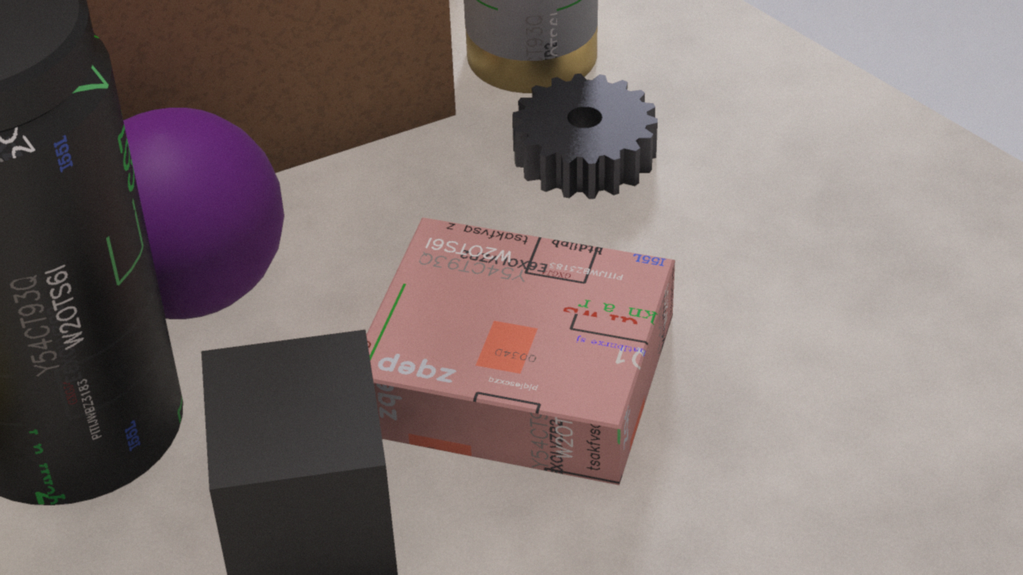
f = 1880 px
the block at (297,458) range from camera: 496mm
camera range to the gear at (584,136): 653mm
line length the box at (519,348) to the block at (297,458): 93mm
